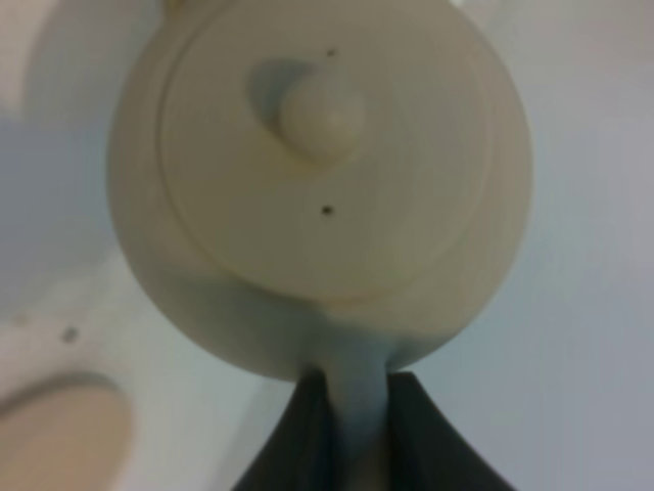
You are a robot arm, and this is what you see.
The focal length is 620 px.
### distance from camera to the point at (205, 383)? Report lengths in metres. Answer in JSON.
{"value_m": 0.365}

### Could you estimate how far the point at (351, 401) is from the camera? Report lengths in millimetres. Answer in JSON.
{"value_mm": 104}

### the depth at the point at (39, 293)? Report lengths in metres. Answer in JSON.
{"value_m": 0.229}

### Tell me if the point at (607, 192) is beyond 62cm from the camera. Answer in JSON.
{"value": false}

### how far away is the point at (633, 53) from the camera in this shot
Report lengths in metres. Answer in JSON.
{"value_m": 0.371}

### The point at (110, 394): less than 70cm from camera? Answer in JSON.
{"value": true}

